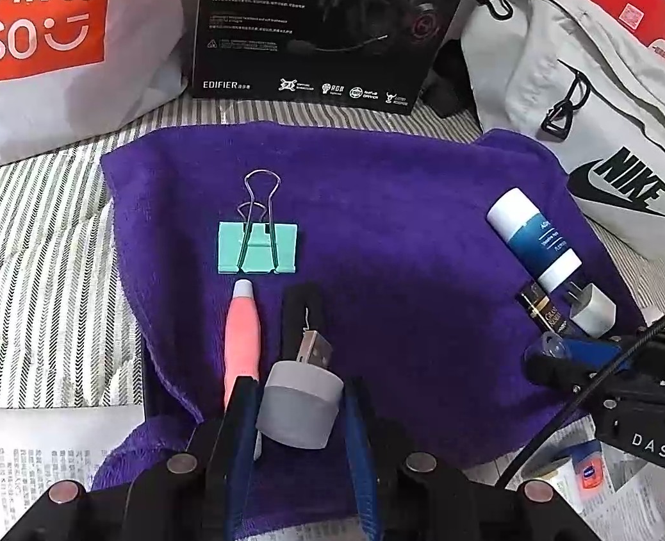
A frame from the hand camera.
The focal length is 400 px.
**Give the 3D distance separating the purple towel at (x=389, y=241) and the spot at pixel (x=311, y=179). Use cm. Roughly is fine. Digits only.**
6

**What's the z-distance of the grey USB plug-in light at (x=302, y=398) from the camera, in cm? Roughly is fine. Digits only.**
11

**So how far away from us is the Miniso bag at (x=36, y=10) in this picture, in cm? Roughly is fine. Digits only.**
13

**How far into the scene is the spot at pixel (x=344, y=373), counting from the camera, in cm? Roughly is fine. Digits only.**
19

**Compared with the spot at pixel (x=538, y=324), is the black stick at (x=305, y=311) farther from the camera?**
nope

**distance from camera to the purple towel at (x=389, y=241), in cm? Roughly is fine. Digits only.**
25

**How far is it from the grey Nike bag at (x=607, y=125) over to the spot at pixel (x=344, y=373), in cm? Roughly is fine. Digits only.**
33

